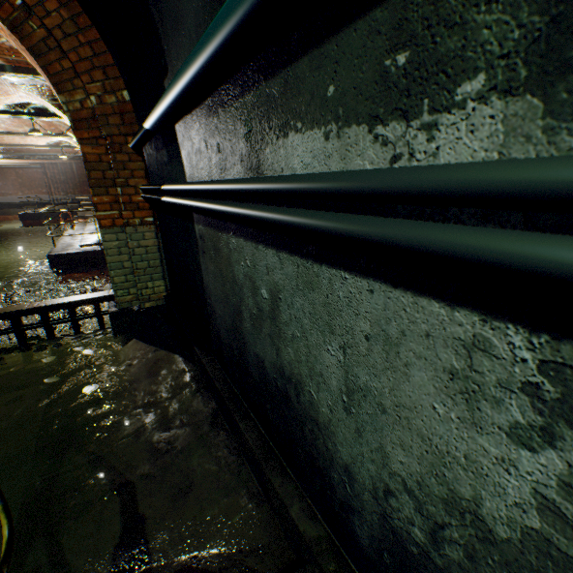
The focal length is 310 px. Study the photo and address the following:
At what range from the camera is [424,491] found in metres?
0.78

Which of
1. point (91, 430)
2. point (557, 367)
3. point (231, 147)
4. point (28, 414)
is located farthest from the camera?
point (28, 414)

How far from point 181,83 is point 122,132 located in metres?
2.74

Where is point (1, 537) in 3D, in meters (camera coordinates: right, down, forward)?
(-1.87, 1.65, 2.03)

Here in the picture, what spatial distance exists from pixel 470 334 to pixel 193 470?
208cm

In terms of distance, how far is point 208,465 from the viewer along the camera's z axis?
2018 mm

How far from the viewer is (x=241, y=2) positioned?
0.83 metres

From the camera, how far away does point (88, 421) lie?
9.27ft

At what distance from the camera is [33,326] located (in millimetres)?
4106

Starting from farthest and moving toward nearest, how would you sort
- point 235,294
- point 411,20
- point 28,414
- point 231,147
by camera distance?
point 28,414 → point 235,294 → point 231,147 → point 411,20

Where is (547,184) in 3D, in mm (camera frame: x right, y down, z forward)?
(324, -126, 382)

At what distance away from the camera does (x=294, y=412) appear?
55.8 inches

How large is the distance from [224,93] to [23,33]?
11.2 feet

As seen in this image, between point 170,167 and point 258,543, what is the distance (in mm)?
2747

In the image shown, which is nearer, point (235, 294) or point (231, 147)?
point (231, 147)

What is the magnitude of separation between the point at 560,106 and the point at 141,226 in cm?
426

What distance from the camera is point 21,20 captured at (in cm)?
315

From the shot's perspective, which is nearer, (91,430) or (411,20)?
(411,20)

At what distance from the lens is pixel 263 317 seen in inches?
60.2

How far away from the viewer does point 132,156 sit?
3.78 metres

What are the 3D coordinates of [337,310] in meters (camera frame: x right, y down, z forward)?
(0.16, 0.08, 0.97)

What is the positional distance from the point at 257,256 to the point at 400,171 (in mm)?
927

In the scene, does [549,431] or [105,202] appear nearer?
[549,431]
